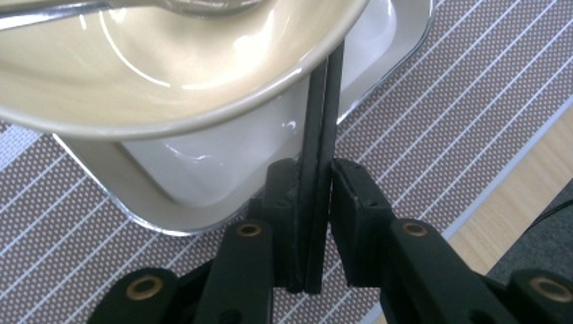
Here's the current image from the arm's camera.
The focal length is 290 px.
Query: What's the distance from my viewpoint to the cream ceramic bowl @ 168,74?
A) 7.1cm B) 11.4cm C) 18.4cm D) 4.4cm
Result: B
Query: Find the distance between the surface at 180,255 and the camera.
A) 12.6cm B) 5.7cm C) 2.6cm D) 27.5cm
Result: A
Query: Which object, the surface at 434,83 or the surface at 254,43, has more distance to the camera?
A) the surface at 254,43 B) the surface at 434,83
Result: B
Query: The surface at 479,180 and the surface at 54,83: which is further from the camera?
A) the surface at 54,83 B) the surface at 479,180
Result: B
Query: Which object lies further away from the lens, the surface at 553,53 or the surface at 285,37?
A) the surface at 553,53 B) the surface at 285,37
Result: A
